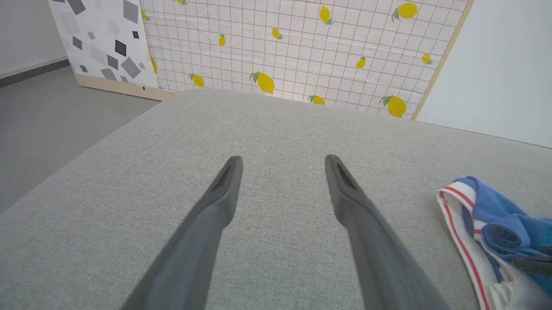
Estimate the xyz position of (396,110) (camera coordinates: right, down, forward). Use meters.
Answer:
(0.529, -0.157, 0.911)

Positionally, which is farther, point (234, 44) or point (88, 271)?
point (234, 44)

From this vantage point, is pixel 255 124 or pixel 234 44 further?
pixel 234 44

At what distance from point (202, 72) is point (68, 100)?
81.5 cm

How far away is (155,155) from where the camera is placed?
279 mm

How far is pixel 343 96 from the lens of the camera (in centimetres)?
92.6

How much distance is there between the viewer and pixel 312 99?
3.142 ft

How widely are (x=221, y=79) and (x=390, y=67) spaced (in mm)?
734

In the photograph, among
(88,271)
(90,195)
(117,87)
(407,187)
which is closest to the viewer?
(88,271)

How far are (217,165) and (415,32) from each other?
869mm

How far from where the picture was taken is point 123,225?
0.196m

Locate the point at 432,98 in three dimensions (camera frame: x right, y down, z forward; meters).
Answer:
(0.779, -0.236, 1.018)

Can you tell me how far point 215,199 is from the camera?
0.263 feet

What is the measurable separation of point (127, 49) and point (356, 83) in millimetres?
1097

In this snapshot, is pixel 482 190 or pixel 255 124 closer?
pixel 482 190

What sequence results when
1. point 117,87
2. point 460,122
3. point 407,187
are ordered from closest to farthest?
point 407,187, point 460,122, point 117,87

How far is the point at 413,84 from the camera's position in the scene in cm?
84.1

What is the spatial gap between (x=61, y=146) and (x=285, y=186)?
3.461 feet

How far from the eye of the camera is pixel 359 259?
6.7 centimetres

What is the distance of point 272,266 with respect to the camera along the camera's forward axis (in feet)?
0.589

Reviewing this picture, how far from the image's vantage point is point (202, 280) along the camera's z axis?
0.064m

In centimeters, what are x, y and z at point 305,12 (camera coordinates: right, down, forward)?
(11.5, -50.0, 77.6)

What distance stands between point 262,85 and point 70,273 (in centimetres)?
90.8
